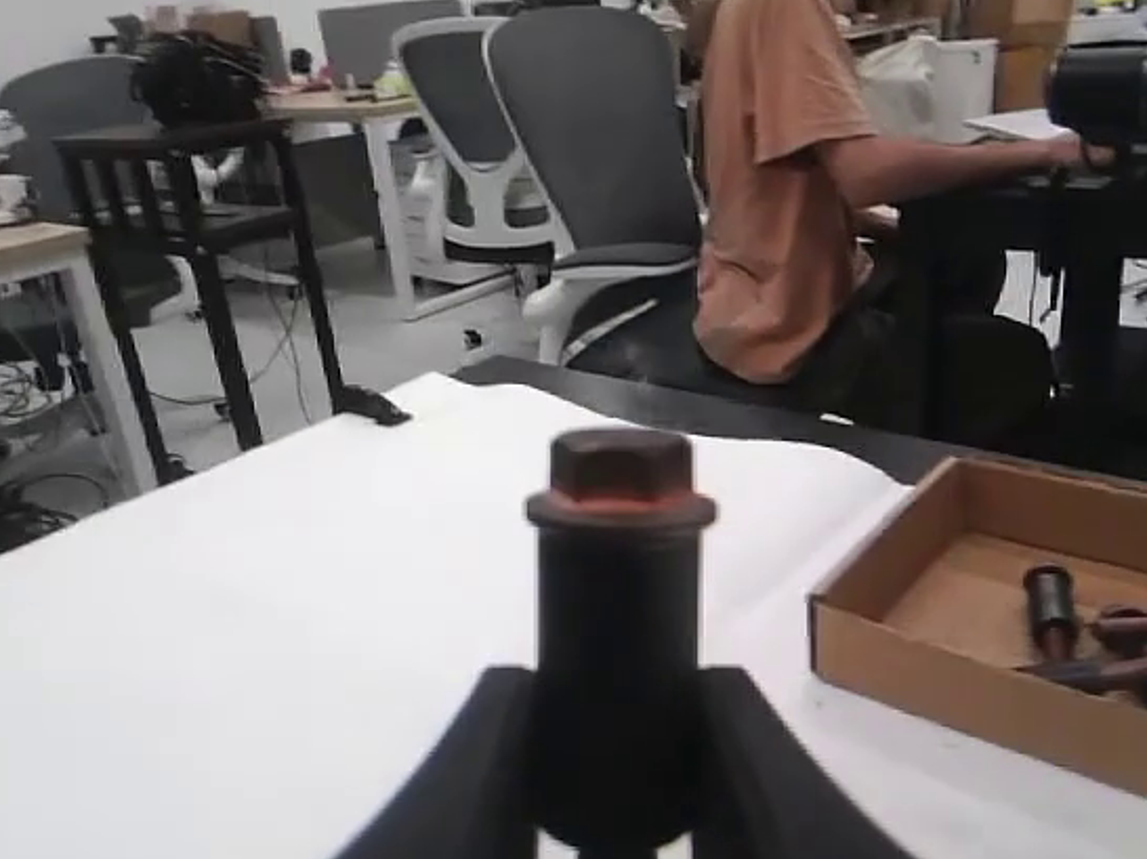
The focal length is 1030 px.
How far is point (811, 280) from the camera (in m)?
1.494
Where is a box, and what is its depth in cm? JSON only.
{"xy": [992, 704], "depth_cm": 38.0}
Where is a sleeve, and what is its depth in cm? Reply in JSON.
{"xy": [614, 671], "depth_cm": 10.6}
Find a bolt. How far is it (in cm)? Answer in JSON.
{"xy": [618, 479], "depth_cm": 11.0}
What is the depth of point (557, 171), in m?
1.687
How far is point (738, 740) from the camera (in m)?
0.096
